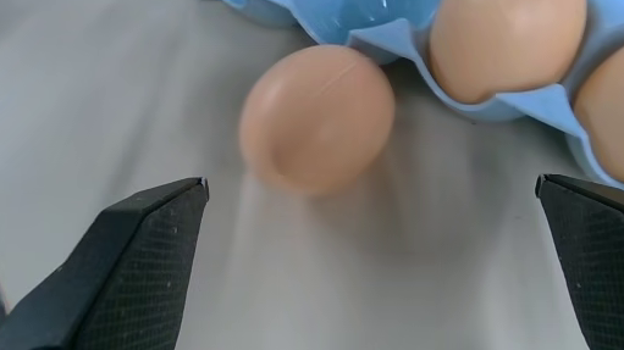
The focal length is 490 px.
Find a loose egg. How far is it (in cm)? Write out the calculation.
Position in the image: (319, 118)
Endpoints: (259, 177), (373, 63)
Size in the image = sqrt((373 - 259)**2 + (177 - 63)**2) = 161 px
Real size ~ 4.9 cm
Distance from the camera = focal length * real size / size in the image = 490 * 4.9 / 161 = 14.9 cm
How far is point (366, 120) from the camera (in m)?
0.142
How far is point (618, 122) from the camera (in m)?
0.118
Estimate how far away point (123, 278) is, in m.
0.064
